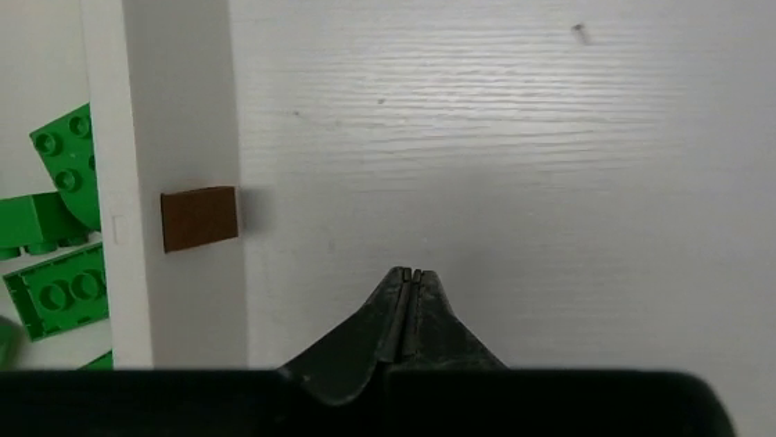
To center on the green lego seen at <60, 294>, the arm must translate left.
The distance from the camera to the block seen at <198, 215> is 19.6 cm.
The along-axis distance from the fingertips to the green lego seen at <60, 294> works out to 4.1 cm.
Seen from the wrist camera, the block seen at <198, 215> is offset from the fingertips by 8.0 cm to the left.
